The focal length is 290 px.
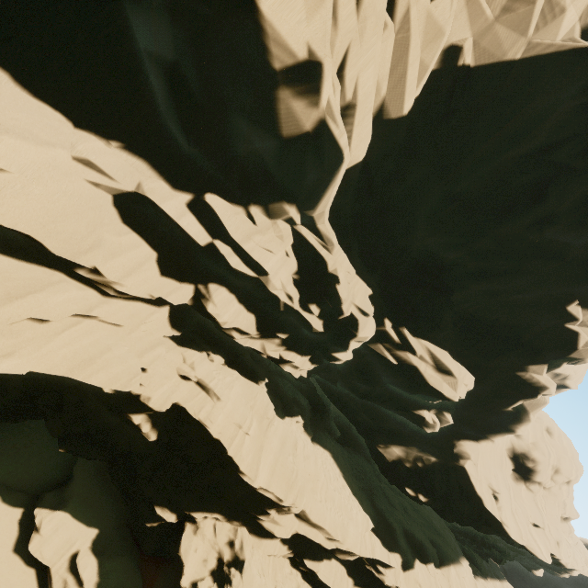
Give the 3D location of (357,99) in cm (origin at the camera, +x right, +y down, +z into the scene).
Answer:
(208, -633, 957)

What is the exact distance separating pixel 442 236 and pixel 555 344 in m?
9.62

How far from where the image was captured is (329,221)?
1409 cm

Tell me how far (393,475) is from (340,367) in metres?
8.57

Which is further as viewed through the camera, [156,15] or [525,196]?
[525,196]

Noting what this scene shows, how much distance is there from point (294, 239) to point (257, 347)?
220 inches

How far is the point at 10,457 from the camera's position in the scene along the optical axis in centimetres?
1482

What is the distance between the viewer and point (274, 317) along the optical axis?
1411 cm

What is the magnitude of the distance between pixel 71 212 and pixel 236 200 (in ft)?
16.6

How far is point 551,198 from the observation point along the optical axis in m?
15.5

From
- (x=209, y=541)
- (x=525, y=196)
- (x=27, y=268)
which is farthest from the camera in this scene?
(x=525, y=196)

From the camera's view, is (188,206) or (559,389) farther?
(559,389)

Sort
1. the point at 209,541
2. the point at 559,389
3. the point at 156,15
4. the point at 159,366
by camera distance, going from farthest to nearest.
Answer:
the point at 559,389 → the point at 209,541 → the point at 159,366 → the point at 156,15

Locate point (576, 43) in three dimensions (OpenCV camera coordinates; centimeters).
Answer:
(1234, -1094, 1284)

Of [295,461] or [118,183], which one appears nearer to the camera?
[118,183]

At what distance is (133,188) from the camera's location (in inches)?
344

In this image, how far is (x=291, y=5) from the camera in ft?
19.3

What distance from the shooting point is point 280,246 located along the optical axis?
1234cm

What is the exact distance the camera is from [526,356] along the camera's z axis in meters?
18.6

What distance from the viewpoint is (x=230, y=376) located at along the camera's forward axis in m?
14.6

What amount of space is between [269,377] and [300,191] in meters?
13.7

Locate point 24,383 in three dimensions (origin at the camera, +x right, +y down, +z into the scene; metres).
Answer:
(-10.95, 3.64, 11.94)

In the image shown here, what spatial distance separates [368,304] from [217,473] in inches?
431
